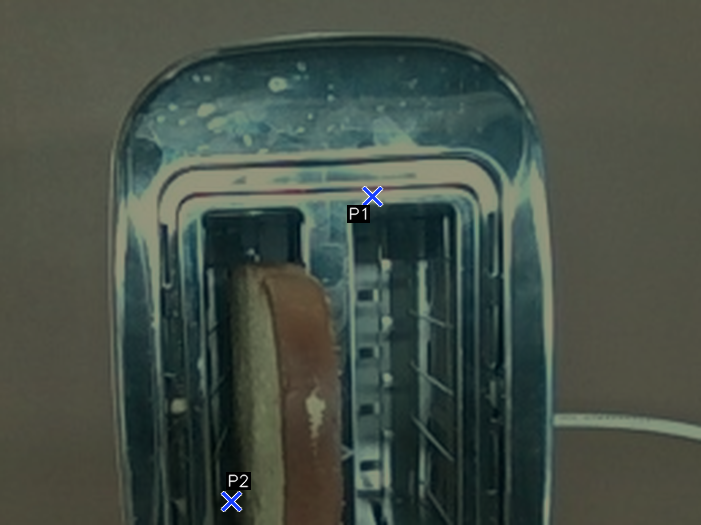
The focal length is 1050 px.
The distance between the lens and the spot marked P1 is 36.9 centimetres.
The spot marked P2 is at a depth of 37.3 centimetres.
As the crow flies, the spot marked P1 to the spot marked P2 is 12.0 centimetres.
